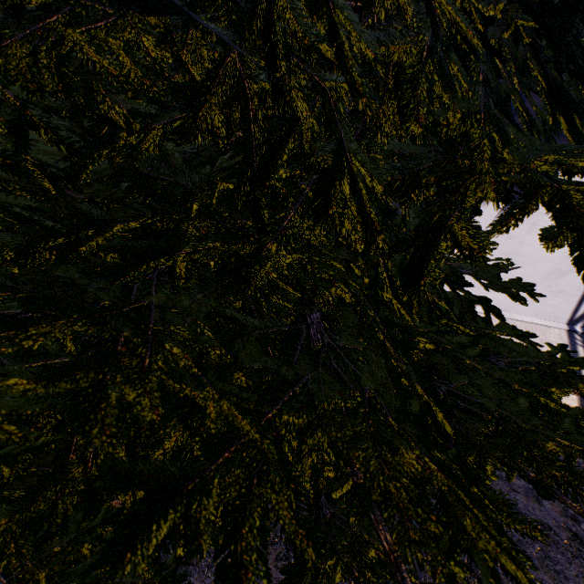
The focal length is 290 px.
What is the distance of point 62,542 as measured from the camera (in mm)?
847

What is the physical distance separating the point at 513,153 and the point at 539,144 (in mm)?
445

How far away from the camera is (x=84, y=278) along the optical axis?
0.97 meters

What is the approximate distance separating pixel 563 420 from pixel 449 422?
125 cm

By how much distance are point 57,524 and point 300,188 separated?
161cm

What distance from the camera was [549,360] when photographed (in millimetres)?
2189

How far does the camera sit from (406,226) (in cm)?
215

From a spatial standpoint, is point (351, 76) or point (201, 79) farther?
point (201, 79)

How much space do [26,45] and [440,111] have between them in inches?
51.0

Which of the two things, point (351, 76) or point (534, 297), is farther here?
point (534, 297)

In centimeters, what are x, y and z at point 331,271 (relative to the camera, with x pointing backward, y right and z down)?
(-134, 18, -9)

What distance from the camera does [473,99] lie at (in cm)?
110

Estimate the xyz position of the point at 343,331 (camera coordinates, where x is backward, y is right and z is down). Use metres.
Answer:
(-1.08, 0.19, 0.15)

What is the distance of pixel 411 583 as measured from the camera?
0.53m

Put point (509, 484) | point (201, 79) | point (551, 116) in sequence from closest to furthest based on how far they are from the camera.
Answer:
point (201, 79)
point (551, 116)
point (509, 484)

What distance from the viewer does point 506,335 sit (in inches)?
97.5

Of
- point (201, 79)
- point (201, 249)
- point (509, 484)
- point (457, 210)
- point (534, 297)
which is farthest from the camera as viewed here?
point (509, 484)

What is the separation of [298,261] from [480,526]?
1030 millimetres

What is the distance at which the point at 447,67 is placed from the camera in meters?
1.08

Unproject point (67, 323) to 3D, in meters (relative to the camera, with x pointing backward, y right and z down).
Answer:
(-0.68, -0.52, 0.07)

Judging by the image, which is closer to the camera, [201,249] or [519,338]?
[201,249]

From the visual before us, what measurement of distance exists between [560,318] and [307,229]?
1018 cm

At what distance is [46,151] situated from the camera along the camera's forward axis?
5.35 ft
